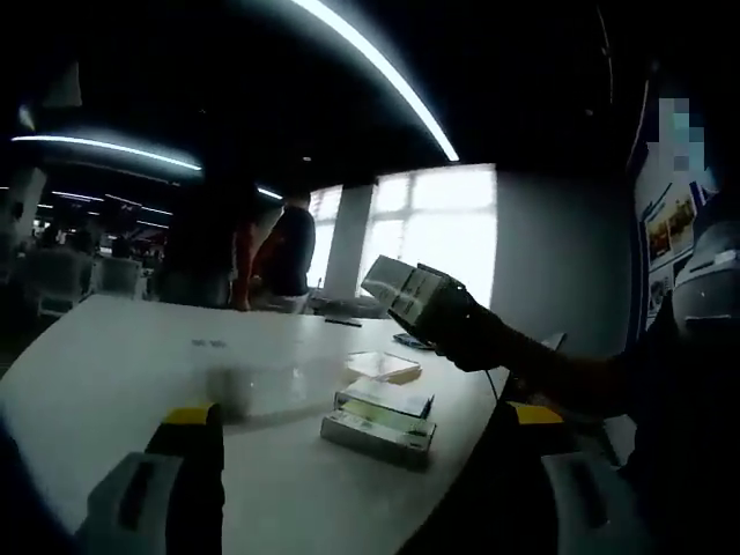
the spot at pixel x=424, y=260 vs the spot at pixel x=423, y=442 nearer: The spot at pixel x=423, y=442.
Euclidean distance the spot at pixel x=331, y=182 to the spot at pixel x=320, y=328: 361.2 cm.
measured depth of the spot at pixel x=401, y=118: 233.7 cm.
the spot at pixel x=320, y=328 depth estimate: 108.3 cm.
